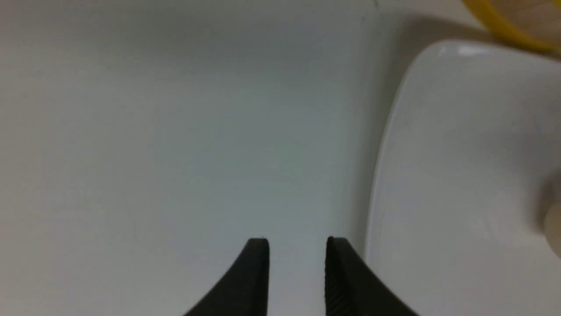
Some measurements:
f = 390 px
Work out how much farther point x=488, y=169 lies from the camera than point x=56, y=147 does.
Roughly 90 millimetres farther from the camera.
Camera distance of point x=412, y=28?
Point x=412, y=28 sits about 256 millimetres away.
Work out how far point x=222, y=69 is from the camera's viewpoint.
Somewhere near 218 millimetres.
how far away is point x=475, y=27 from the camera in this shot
I'd estimate 272 millimetres.
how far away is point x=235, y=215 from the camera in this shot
Maybe 227 millimetres.
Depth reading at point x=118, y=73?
Roughly 201 millimetres from the viewpoint.
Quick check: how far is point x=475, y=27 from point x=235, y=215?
The distance is about 206 millimetres.
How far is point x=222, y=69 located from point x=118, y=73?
Roughly 53 millimetres in a straight line.
